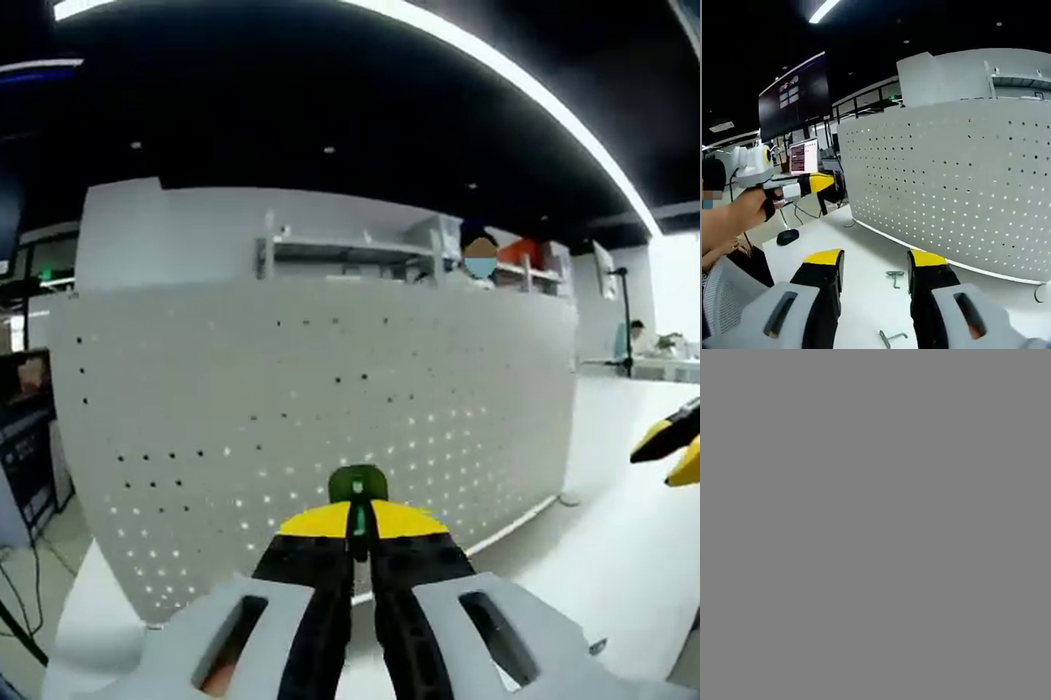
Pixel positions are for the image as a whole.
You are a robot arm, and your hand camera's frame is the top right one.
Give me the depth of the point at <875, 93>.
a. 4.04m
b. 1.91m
a
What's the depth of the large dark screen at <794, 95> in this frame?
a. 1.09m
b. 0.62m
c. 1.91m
b
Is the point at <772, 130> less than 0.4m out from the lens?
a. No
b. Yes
a
